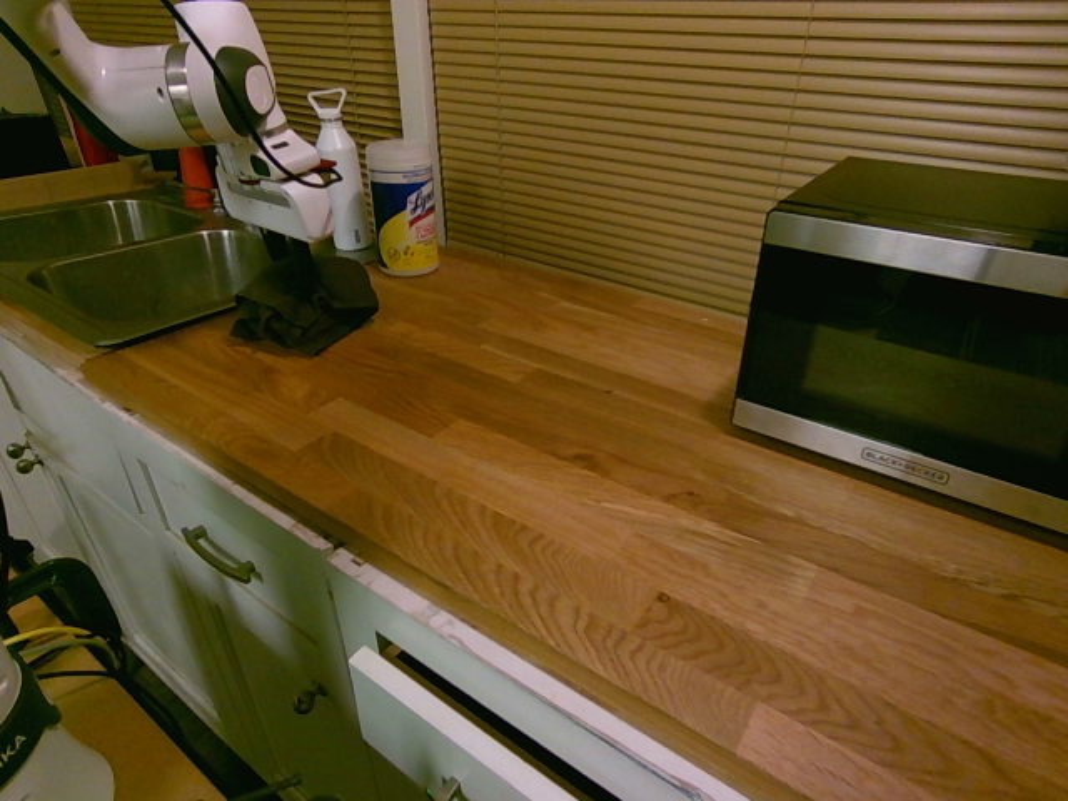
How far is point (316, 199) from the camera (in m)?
0.77
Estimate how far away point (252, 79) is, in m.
0.67
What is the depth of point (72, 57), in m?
0.58
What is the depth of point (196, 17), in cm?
67.0
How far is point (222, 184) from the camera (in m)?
0.86
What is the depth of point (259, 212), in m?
0.83
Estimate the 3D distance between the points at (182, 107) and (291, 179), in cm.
13.5
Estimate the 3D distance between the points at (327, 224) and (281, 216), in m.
0.06
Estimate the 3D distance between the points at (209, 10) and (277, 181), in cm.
17.2
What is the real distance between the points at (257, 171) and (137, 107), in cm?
13.4
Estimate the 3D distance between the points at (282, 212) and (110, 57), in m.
0.22
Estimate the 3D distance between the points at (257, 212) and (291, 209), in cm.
8.7
